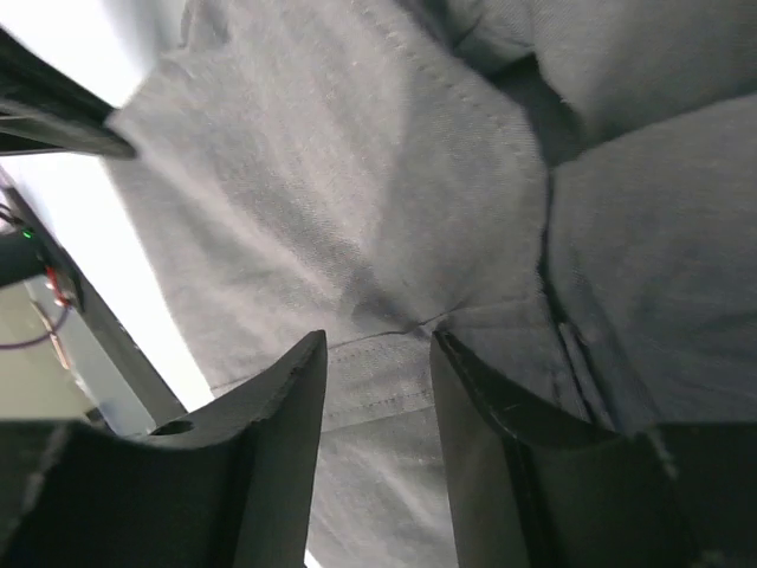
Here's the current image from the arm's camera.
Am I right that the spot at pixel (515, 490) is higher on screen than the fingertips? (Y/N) N
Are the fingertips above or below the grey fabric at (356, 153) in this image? below
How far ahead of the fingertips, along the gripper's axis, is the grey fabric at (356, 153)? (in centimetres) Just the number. 4.1
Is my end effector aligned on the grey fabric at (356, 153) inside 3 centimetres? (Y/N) N
